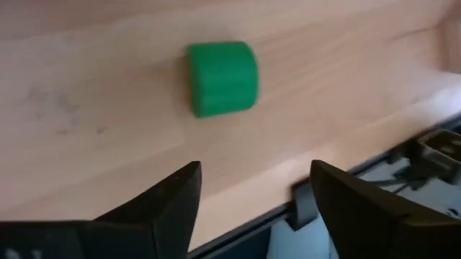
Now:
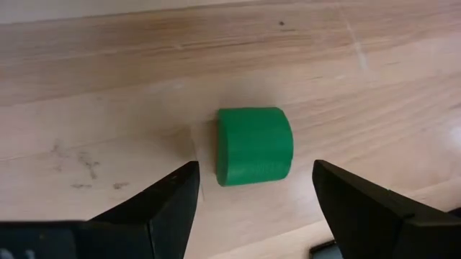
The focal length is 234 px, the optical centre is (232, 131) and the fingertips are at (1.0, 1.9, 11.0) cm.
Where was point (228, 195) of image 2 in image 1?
[205, 130]
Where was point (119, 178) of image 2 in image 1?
[101, 121]
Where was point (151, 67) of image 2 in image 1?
[117, 4]
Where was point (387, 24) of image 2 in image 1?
out of view
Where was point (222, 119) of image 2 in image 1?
[192, 55]
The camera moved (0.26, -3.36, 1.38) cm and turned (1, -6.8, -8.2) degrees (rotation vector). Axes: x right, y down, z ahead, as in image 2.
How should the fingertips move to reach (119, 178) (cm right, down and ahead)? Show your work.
Same point in image 1: (101, 121)
Lens distortion: small
With the camera's turn undone = (101, 121) rotated by (-1, 6.8, 8.2) degrees = (138, 110)
Parallax in y = 110 - 178 = -68 px
Pixels from centre = 110 - 131 = -21 px
Depth = (focal length × move down - pixels from centre × move ahead) / parallax = (234 × (-3.36) - (-21) × 1.38) / (-68) = (-786.24 - (-28.98)) / (-68) = -757.26 / (-68) = 11.1 cm
Right of the camera = (x - centre x) × depth / focal length = (119 - 232) × 11.1 / 234 = -5.4 cm
Down from the camera = (y - centre y) × depth / focal length = (178 - 131) × 11.1 / 234 = 2.2 cm
Offset = (right, down, depth) - fingertips = (-5.4, 2.2, 11.1) - (1.0, 1.9, 11.0) = (-6.4, 0.3, 0.1) cm
Between the fingers? no
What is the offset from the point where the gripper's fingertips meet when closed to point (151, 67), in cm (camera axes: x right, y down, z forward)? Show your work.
Same point in image 1: (117, 4)
Lens distortion: small
With the camera's turn undone = (117, 4) rotated by (-1, 6.8, 8.2) degrees = (168, 2)
Parallax in y = 2 - 67 = -65 px
Pixels from centre = 2 - 131 = -129 px
Depth = (focal length × move down - pixels from centre × move ahead) / parallax = (234 × (-3.36) - (-129) × 1.38) / (-65) = (-786.24 - (-178.02)) / (-65) = -608.22 / (-65) = 9.4 cm
Right of the camera = (x - centre x) × depth / focal length = (151 - 232) × 9.4 / 234 = -3.3 cm
Down from the camera = (y - centre y) × depth / focal length = (67 - 131) × 9.4 / 234 = -2.6 cm
Offset = (right, down, depth) - fingertips = (-3.3, -2.6, 9.4) - (1.0, 1.9, 11.0) = (-4.3, -4.5, -1.6) cm
Between the fingers? no
